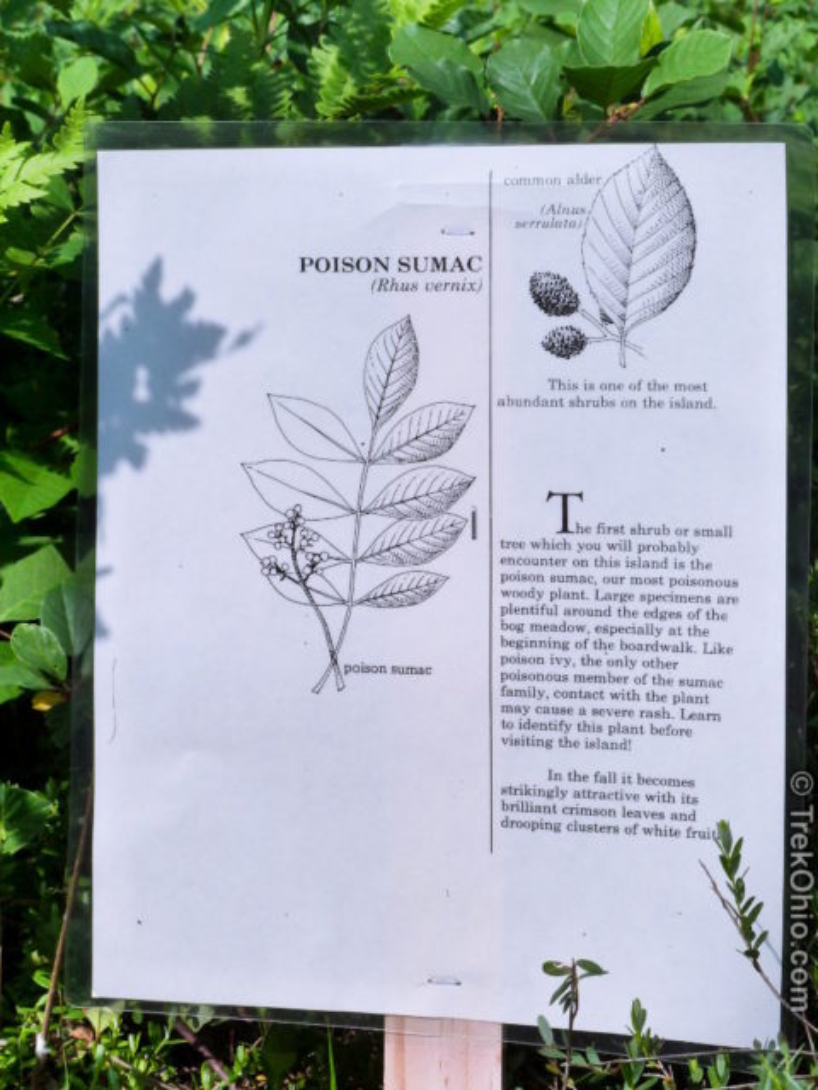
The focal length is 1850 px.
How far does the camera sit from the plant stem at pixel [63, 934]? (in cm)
Approximately 64.5 cm.
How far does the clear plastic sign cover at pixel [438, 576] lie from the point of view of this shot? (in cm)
Approximately 59.9 cm.
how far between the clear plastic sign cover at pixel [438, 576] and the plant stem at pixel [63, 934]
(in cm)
Approximately 18.7 cm.
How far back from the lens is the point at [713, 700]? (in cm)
Approximately 59.0 cm.
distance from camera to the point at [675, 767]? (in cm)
Approximately 59.2 cm.
